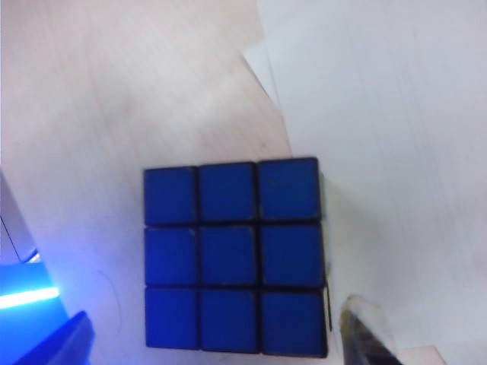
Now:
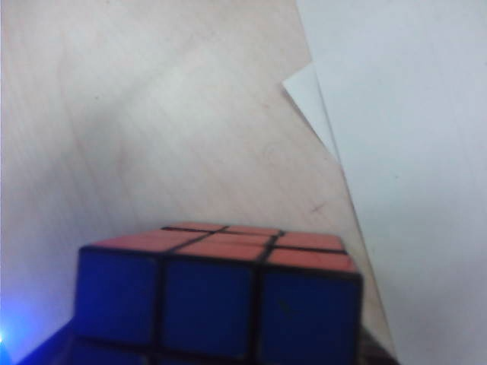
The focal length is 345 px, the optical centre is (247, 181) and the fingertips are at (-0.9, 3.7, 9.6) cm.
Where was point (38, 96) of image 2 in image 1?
[70, 64]
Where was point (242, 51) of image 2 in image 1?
[215, 30]
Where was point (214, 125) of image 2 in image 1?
[194, 85]
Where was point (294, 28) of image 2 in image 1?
[252, 13]
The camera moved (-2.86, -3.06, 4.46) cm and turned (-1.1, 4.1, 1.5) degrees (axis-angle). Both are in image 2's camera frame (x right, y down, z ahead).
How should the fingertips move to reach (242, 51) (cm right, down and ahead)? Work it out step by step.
Match in image 1: (215, 30)
Lens distortion: small
Without the rotation = (215, 30) rotated by (1.1, -4.1, -1.5) degrees = (185, 22)
Shift in x = 185 - 242 = -57 px
Pixels from centre = 185 - 247 = -62 px
Depth = (focal length * move right - pixels from centre * move ahead) / shift = (345 * (-2.86) - (-62) * 4.46) / (-57) = (-986.7 - (-276.52)) / (-57) = -710.18 / (-57) = 12.5 cm
Right of the camera = (x - centre x) * depth / focal length = (242 - 247) * 12.5 / 345 = -0.2 cm
Down from the camera = (y - centre y) * depth / focal length = (51 - 181) * 12.5 / 345 = -4.7 cm
Offset = (right, down, depth) - fingertips = (-0.2, -4.7, 12.5) - (-0.9, 3.7, 9.6) = (0.7, -8.4, 2.9) cm
Between the fingers? no
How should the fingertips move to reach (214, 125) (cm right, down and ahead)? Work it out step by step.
Match in image 1: (194, 85)
Lens distortion: small
Without the rotation = (194, 85) rotated by (1.1, -4.1, -1.5) degrees = (165, 78)
Shift in x = 165 - 214 = -49 px
Pixels from centre = 165 - 247 = -82 px
Depth = (focal length * move right - pixels from centre * move ahead) / shift = (345 * (-2.86) - (-82) * 4.46) / (-49) = (-986.7 - (-365.72)) / (-49) = -620.98 / (-49) = 12.7 cm
Right of the camera = (x - centre x) * depth / focal length = (214 - 247) * 12.7 / 345 = -1.2 cm
Down from the camera = (y - centre y) * depth / focal length = (125 - 181) * 12.7 / 345 = -2.1 cm
Offset = (right, down, depth) - fingertips = (-1.2, -2.1, 12.7) - (-0.9, 3.7, 9.6) = (-0.3, -5.8, 3.1) cm
Between the fingers? no
